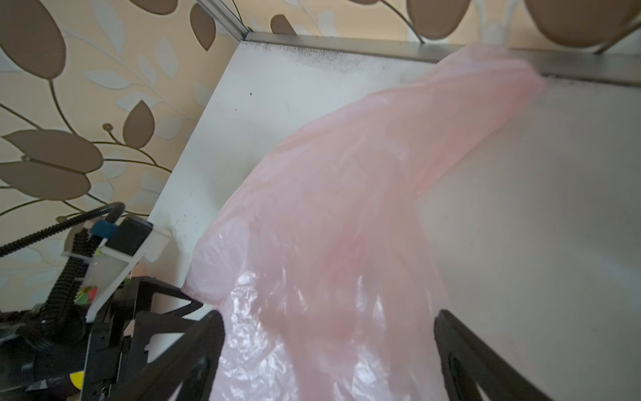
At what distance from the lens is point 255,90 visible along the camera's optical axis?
1.443 ft

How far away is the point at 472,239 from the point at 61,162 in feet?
2.572

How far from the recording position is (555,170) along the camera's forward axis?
0.171 m

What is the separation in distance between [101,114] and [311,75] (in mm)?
513

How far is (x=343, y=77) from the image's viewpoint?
0.320 meters

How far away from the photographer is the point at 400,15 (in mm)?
261

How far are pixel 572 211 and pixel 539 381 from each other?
0.111 m

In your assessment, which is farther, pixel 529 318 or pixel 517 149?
pixel 517 149

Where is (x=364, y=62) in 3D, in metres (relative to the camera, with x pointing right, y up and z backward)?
(0.056, 0.170, -0.305)

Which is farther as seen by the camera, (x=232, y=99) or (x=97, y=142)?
(x=97, y=142)

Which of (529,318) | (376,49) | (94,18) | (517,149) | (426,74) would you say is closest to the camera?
(529,318)

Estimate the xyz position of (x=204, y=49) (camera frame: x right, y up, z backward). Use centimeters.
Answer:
(-31.1, 36.2, -58.7)

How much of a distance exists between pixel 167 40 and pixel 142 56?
0.068 meters

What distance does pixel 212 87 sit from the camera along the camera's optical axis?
2.082 feet

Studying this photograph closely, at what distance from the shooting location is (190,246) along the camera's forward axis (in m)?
0.418

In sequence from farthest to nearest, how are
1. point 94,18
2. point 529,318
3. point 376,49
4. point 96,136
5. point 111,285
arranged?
point 96,136 → point 94,18 → point 376,49 → point 111,285 → point 529,318

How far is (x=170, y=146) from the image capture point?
2.064 feet

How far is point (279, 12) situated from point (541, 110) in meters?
0.425

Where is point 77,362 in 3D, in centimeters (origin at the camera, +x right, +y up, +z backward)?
(-22.5, -14.0, -20.5)

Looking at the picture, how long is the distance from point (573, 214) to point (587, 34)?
13.5 cm

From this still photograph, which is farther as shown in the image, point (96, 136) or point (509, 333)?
point (96, 136)

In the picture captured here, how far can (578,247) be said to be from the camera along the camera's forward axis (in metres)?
0.154

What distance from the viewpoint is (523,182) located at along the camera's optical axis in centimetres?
17.9
